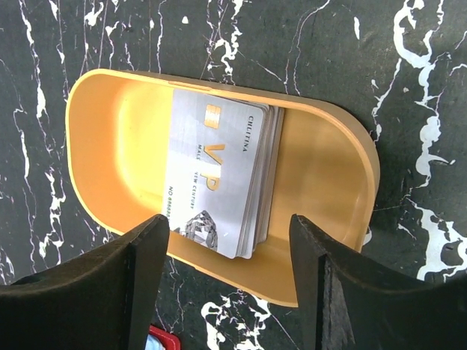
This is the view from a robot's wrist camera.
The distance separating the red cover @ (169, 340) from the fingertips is 0.186 m.
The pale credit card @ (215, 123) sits 0.051 m from the gripper's fingertips.
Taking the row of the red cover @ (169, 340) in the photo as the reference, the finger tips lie above it.
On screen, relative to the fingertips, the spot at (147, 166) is higher.
